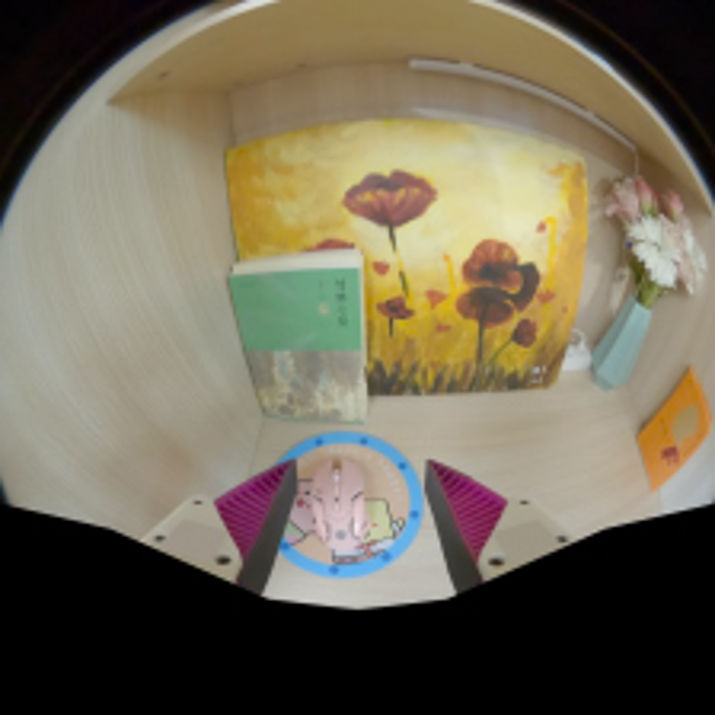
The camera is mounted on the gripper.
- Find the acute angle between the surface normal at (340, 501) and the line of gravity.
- 7°
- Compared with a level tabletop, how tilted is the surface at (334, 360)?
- 77°
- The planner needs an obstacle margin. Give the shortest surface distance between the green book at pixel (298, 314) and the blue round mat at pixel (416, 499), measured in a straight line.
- 0.019 m
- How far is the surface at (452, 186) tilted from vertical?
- 12°
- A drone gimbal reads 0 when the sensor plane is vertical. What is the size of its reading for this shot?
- 44°
